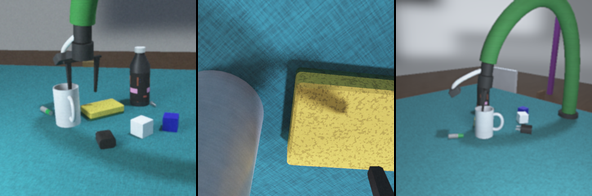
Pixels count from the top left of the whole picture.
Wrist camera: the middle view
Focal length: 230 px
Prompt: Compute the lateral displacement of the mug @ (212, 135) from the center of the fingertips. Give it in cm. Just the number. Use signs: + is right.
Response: -3.7

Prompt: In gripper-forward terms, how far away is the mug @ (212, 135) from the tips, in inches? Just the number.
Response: 0.2

